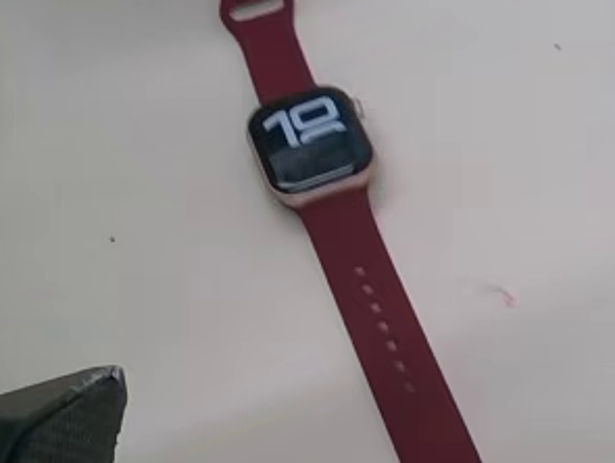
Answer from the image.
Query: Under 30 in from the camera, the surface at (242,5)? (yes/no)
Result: Yes.
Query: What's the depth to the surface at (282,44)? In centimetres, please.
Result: Maybe 29.4 cm.
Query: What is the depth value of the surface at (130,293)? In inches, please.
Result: I'd estimate 9.8 in.
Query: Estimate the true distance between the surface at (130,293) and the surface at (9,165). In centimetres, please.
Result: Roughly 7.1 cm.
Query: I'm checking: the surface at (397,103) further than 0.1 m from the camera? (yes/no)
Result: Yes.
